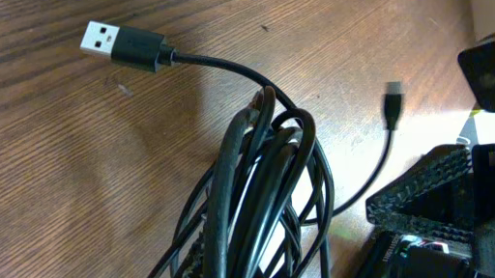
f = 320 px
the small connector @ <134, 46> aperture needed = 2.0 centimeters
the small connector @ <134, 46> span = 5.0 centimeters
